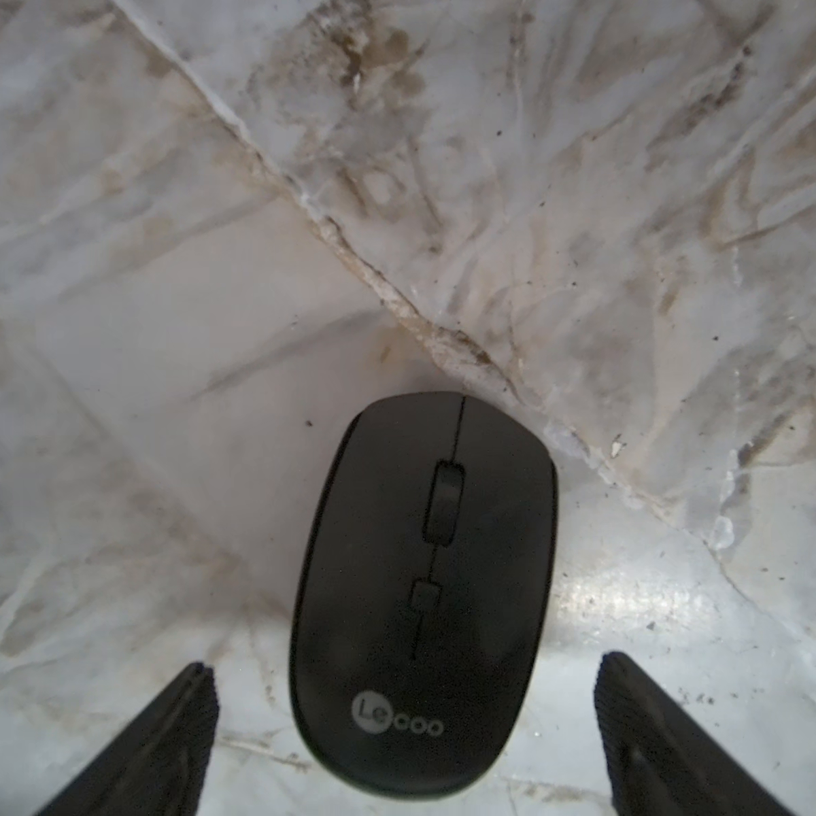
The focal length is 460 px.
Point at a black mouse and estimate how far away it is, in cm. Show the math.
Pixel: (426, 573)
Edge pixels: (303, 568), (542, 620)
Size in the image = √((542 - 303)² + (620 - 568)²) = 245 px
True size ≈ 5.6 cm
Distance = focal length × true size / size in the image = 460 × 5.6 / 245 = 10.5 cm
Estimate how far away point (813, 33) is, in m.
0.105
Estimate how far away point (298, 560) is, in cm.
12.6
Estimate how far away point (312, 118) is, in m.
0.113
